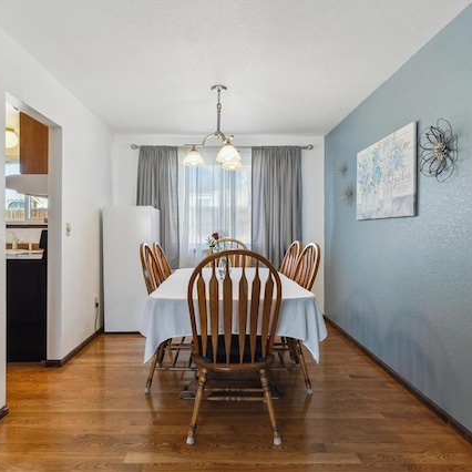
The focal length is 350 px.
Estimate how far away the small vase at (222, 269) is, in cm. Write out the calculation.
Edges: (221, 256), (221, 280)
True span ≈ 19.7 cm
Span in the image = 280 - 256 = 24 px
Depth = focal length * true span / span in the image = 350 * 19.7 / 24 = 287.3 cm
